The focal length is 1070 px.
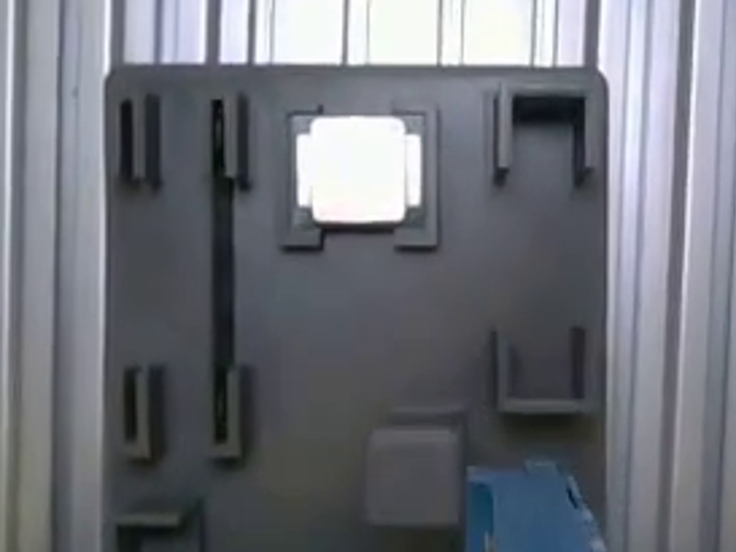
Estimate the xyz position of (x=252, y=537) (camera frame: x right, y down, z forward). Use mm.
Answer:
(-48, 109, 443)

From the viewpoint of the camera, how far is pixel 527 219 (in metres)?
0.438

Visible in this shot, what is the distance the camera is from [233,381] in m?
0.424

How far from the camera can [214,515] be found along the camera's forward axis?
0.444m

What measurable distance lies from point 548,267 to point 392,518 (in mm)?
167

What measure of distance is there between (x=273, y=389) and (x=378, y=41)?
0.494ft

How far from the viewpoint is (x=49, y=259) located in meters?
0.457

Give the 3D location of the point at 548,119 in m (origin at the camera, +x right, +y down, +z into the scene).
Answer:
(0.075, -0.064, 0.440)

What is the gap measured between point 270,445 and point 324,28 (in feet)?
0.573

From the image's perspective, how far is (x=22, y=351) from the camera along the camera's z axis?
456 millimetres

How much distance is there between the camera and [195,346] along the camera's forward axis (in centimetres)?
44.5

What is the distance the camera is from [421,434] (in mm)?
306

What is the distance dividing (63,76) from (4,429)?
14.9 centimetres

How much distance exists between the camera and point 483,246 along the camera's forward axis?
0.439 metres

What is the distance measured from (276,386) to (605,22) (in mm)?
205

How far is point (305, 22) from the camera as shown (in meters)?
0.455

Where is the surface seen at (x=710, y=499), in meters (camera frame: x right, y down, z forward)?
(0.146, 0.096, 0.436)

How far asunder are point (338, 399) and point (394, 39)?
0.152 metres
